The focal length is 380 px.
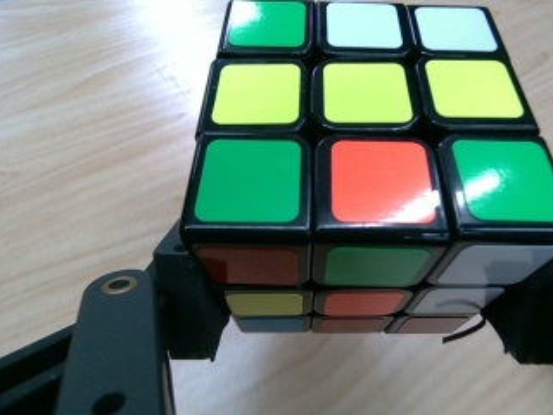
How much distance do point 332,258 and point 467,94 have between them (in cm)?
4.2

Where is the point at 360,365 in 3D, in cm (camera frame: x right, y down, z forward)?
(3.3, 6.2, 14.5)

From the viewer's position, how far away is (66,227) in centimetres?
18.8

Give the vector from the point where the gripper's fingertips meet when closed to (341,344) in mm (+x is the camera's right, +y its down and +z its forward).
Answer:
(7, 48, 38)

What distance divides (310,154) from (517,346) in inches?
2.36

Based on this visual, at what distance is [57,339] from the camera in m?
0.071

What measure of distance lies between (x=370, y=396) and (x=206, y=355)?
3.37 inches

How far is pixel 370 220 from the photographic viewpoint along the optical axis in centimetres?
6.0

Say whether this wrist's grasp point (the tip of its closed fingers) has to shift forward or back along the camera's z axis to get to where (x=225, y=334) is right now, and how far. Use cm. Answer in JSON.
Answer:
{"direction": "forward", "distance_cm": 4.3}

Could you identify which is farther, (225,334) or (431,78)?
(225,334)

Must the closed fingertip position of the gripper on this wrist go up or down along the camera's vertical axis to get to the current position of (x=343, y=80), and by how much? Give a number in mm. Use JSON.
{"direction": "up", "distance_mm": 33}

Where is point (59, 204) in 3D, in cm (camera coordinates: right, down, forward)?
(-10.7, -0.1, 19.6)

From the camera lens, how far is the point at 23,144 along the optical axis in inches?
8.66

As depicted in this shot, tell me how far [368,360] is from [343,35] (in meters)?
0.120

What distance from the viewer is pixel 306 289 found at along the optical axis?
3.03 inches

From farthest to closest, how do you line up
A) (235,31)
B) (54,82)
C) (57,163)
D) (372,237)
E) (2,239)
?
(54,82)
(57,163)
(2,239)
(235,31)
(372,237)

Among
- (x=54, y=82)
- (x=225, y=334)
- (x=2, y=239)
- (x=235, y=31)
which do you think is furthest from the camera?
(x=54, y=82)

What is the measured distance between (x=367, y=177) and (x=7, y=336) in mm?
167

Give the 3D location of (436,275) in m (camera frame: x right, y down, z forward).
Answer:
(0.031, 0.013, 0.069)

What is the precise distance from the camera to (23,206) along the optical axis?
7.72 inches

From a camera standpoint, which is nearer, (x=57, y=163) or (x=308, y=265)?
(x=308, y=265)

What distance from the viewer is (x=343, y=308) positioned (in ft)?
0.280

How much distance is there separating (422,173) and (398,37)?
35mm

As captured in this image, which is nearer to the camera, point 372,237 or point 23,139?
point 372,237

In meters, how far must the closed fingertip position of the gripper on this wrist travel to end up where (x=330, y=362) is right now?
0.064

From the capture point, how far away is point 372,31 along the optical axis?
80 millimetres

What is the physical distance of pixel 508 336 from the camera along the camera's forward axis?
77 mm
